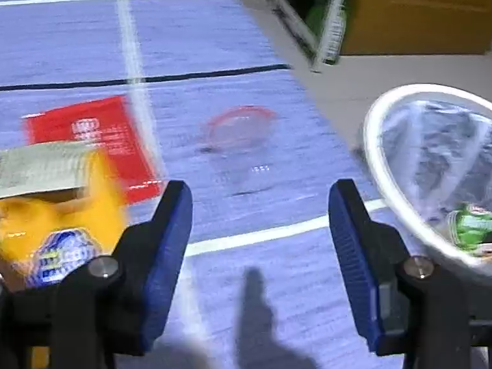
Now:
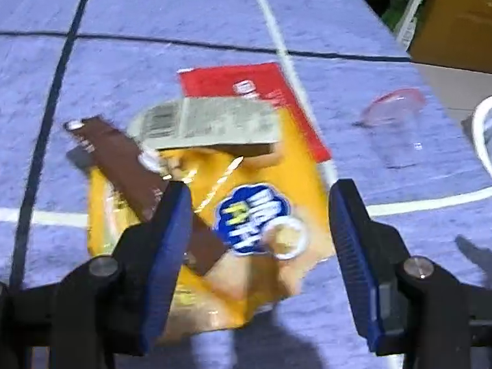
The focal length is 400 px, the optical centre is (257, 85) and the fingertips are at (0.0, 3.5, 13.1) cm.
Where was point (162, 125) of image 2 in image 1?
out of view
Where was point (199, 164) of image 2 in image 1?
[18, 213]
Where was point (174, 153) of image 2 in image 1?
out of view
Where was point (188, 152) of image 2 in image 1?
[7, 202]
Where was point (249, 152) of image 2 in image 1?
[61, 198]
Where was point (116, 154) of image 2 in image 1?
out of view
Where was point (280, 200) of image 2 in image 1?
[87, 245]
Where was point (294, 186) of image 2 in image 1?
[104, 229]
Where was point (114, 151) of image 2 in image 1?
out of view
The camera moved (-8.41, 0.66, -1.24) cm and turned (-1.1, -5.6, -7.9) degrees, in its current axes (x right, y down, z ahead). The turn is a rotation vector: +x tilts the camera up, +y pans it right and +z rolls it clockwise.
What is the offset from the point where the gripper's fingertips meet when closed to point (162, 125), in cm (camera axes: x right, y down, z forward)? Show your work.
In image 1: out of view, so can't triangulate
Depth ≈ 20.4 cm
Right of the camera ≈ -5.0 cm
Down from the camera ≈ 2.0 cm
From the fingertips = (right, down, depth) − fingertips = (-5.0, 2.0, 20.4) − (0.0, 3.5, 13.1) = (-5.0, -1.5, 7.3) cm
Between the fingers? no
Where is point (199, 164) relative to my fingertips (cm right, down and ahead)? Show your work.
In image 1: (18, 213)
Lens distortion: too large to triangulate
Depth ≈ 19.1 cm
Right of the camera = (x − centre x) × depth / focal length = (199 − 257) × 19.1 / 400 = -2.8 cm
Down from the camera = (y − centre y) × depth / focal length = (164 − 85) × 19.1 / 400 = 3.8 cm
From the fingertips = (right, down, depth) − fingertips = (-2.8, 3.8, 19.1) − (0.0, 3.5, 13.1) = (-2.8, 0.3, 6.0) cm
Between the fingers? no
